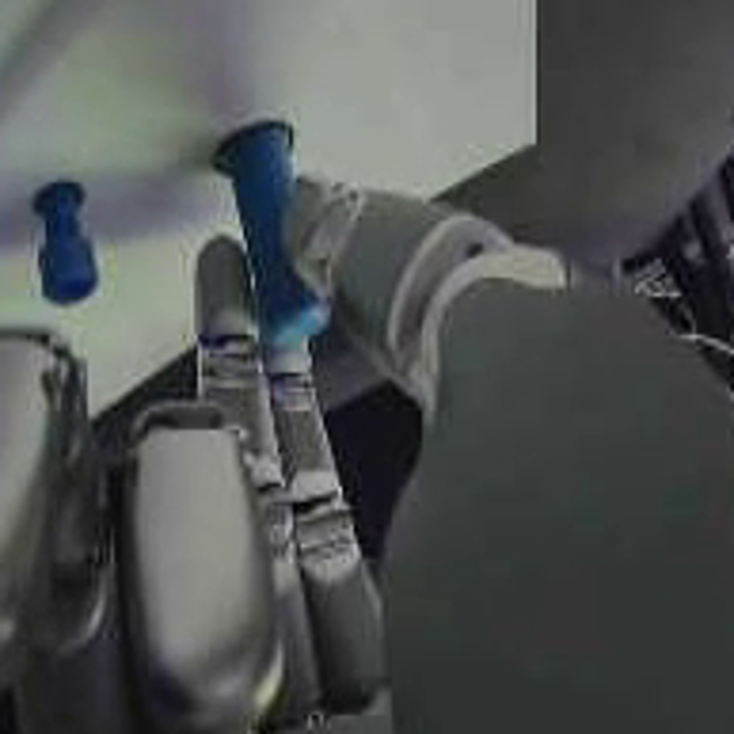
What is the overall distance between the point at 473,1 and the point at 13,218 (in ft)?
0.404

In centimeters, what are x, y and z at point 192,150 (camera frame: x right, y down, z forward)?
(-4.4, -4.4, 12.2)

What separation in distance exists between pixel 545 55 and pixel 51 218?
0.500 ft

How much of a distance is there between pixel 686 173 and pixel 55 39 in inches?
16.24

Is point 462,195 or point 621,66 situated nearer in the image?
point 621,66

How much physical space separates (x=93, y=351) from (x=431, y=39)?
0.163m

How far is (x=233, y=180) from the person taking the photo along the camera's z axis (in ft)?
0.407

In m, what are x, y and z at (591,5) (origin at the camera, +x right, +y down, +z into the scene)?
(0.069, -0.093, 0.139)

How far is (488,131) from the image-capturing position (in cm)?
18.9

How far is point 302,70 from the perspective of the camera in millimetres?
119

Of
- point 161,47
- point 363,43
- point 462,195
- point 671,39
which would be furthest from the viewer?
point 462,195

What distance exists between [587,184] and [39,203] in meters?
0.288

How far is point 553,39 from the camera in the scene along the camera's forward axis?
14.9 centimetres

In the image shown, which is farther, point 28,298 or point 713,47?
point 713,47

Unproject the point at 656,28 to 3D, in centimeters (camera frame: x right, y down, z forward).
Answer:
(10.7, -10.5, 16.0)

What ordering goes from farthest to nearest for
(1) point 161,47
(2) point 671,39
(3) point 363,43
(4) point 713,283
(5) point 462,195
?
(4) point 713,283 → (5) point 462,195 → (2) point 671,39 → (3) point 363,43 → (1) point 161,47

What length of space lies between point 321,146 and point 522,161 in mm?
118

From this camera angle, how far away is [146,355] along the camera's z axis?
0.236m

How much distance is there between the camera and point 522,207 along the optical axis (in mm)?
284

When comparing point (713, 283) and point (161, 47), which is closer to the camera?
point (161, 47)

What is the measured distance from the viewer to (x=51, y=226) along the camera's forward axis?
105 millimetres

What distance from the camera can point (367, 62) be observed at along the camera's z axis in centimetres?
12.8

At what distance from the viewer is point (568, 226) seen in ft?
1.180
